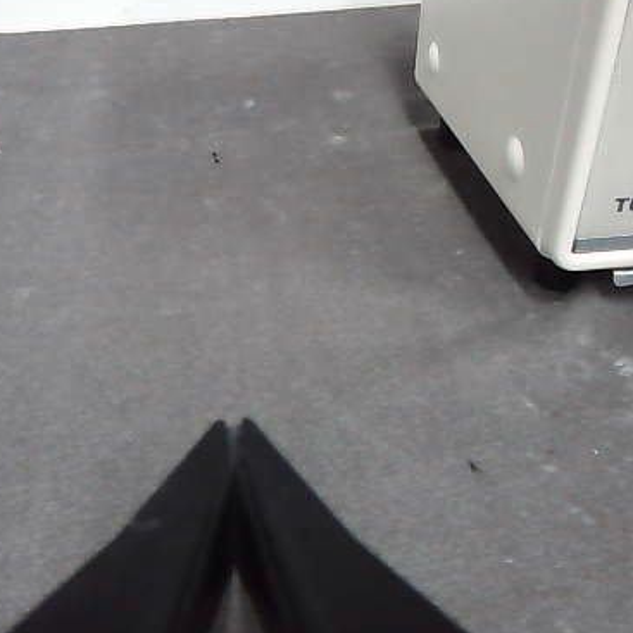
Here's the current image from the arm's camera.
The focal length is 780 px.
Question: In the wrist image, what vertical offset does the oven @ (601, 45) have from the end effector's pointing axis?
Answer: Up 4.4 centimeters.

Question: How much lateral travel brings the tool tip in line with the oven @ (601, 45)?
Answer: Right 12.2 centimeters.

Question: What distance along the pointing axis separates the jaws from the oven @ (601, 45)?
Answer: 16.9 centimeters.

